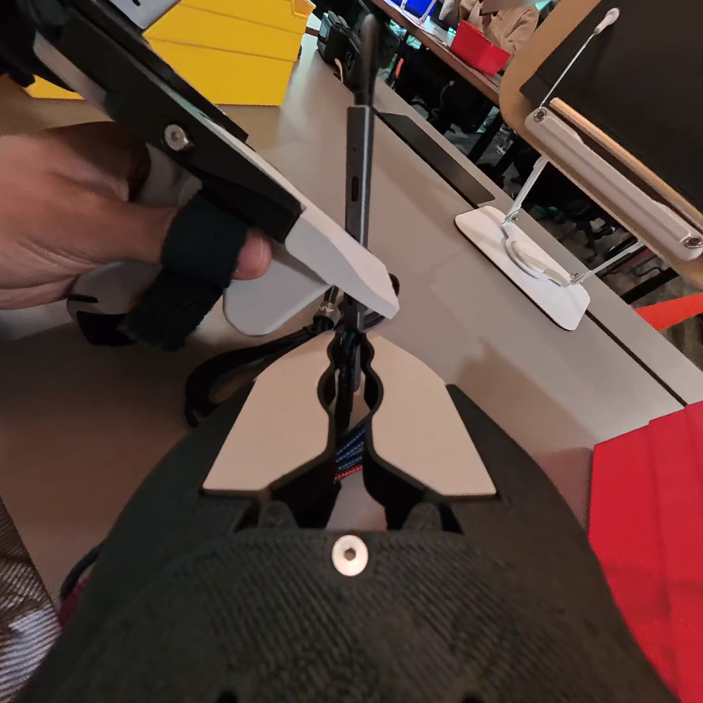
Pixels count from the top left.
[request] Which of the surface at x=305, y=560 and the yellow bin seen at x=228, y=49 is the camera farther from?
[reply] Looks like the yellow bin seen at x=228, y=49.
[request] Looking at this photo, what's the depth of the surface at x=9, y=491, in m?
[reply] Approximately 0.121 m.
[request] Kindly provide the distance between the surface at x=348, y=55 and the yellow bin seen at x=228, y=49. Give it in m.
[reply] About 0.363 m, straight-line.
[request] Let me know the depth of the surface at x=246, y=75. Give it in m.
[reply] About 0.329 m.
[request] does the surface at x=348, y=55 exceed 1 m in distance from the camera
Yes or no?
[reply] No
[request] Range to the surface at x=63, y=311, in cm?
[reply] Somewhere near 16.3 cm.
